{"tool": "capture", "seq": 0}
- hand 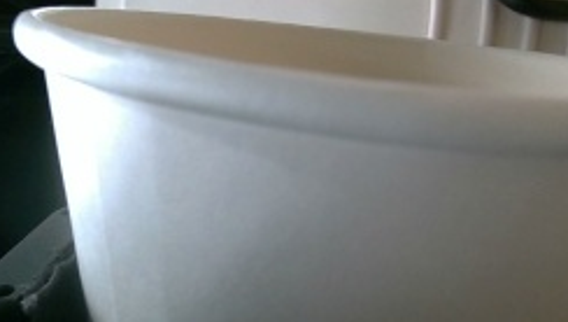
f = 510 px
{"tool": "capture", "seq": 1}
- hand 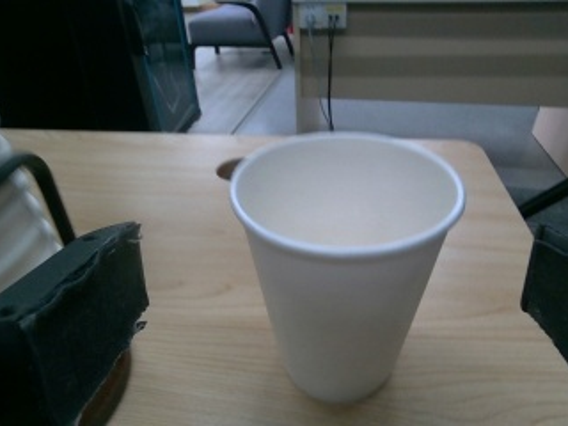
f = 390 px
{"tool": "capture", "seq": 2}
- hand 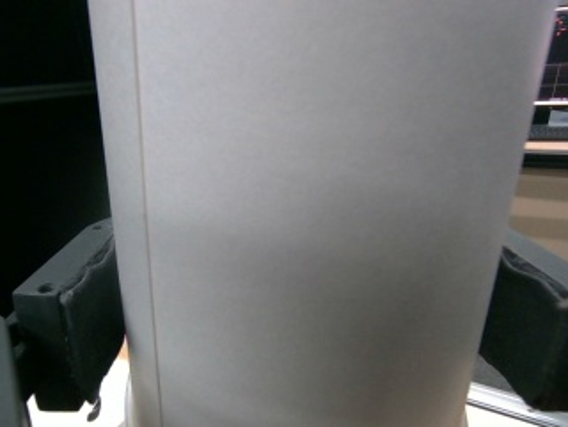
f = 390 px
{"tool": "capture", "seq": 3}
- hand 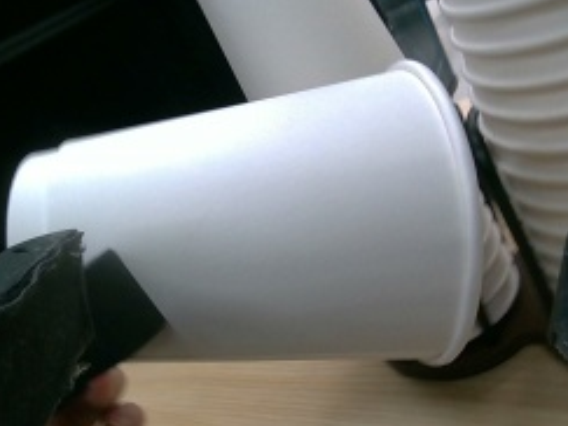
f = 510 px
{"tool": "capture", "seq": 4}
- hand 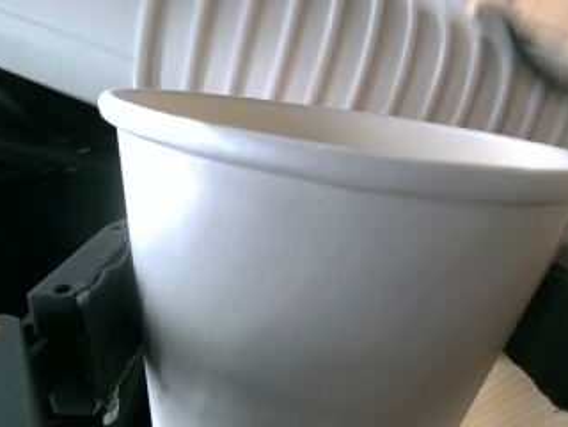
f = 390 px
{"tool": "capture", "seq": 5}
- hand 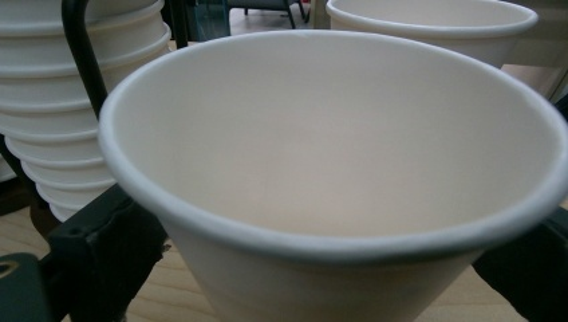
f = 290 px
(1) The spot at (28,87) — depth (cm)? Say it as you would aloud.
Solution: Ten centimetres
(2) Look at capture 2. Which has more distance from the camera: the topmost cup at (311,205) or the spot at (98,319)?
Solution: The spot at (98,319)
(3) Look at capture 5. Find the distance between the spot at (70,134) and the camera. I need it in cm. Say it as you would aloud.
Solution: Twelve centimetres
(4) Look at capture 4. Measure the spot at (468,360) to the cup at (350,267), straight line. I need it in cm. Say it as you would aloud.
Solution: Three centimetres
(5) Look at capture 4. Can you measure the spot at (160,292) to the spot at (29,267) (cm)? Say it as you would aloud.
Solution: One hundred eighty-one centimetres
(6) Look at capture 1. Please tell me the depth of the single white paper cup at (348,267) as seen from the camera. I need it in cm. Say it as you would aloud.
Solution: Twelve centimetres
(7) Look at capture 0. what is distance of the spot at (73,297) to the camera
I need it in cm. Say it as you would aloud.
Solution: Seven centimetres
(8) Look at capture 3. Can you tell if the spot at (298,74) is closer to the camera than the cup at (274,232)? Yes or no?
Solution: No
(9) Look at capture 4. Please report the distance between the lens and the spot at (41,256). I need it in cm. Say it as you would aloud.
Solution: One hundred fifty-six centimetres
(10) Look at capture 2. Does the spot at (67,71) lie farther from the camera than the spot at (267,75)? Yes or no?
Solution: Yes
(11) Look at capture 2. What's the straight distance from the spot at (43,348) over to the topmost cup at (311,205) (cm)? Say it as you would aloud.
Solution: Five centimetres
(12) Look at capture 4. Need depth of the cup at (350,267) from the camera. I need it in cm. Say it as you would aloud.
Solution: Five centimetres
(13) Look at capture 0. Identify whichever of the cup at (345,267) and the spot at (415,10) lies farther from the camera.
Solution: The spot at (415,10)
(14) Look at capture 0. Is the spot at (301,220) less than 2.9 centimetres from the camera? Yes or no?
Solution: No
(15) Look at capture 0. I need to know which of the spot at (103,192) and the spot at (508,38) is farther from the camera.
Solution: The spot at (508,38)
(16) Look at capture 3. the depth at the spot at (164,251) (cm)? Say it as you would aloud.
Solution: Twelve centimetres
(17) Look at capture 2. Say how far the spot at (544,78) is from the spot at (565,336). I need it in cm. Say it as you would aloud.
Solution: One hundred eighty-three centimetres
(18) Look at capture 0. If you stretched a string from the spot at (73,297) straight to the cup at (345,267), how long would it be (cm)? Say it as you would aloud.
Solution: Four centimetres
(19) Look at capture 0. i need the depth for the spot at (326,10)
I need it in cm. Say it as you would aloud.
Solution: Sixteen centimetres
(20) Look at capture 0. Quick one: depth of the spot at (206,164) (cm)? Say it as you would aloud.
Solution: Five centimetres
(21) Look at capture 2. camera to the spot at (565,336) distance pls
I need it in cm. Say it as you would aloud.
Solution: Seven centimetres
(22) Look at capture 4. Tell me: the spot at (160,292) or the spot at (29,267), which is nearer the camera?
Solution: The spot at (160,292)
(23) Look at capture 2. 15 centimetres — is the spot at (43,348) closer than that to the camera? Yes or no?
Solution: Yes
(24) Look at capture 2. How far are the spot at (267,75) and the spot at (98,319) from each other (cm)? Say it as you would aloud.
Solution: Five centimetres
